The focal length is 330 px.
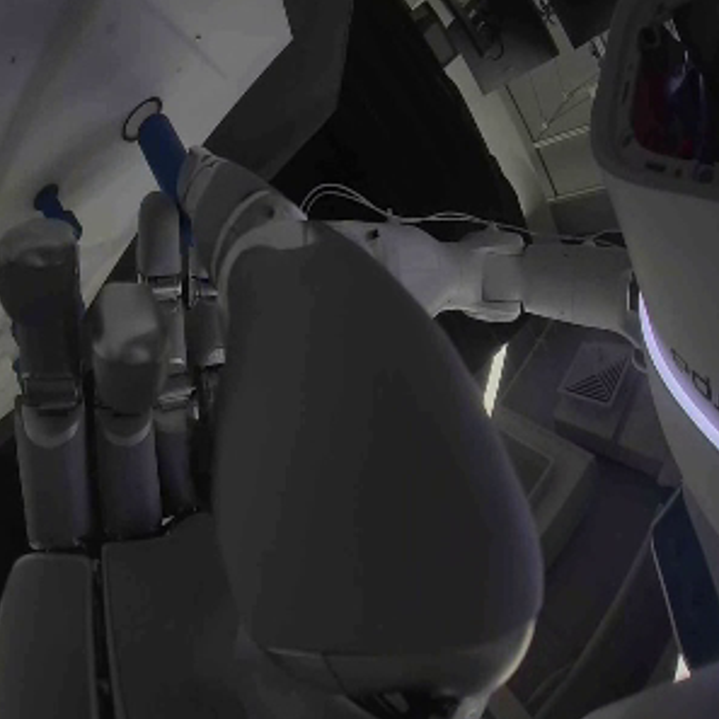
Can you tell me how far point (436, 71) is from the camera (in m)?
1.160

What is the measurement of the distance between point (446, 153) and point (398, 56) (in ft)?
1.272

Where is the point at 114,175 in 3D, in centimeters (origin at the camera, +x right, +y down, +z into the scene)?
(-11.7, -7.2, 11.7)

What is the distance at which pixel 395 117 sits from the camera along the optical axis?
1234mm

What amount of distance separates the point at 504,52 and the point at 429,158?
53.6 cm

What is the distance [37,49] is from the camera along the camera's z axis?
0.130 feet

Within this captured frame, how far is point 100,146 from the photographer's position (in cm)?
9.0

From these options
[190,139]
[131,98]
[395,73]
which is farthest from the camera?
[395,73]

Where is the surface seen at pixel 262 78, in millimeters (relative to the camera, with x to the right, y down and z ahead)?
(-64, -170, 200)

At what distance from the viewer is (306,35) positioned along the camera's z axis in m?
0.200

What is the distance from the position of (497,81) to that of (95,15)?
1.674 m

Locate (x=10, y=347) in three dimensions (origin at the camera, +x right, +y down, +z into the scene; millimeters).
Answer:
(-214, 1, 124)

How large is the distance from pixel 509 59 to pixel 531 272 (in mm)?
1175

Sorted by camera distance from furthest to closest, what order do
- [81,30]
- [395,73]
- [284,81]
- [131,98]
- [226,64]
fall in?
[395,73] > [284,81] > [226,64] > [131,98] > [81,30]

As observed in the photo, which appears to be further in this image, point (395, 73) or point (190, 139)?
point (395, 73)

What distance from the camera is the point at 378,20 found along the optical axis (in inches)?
43.56

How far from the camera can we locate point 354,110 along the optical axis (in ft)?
4.049

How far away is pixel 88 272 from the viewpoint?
0.172m

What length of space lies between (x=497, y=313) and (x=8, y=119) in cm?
57.7

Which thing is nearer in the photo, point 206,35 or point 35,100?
point 35,100

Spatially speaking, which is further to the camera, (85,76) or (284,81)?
(284,81)

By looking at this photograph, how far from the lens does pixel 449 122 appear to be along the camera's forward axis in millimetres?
1217

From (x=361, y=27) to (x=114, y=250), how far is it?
1432 mm
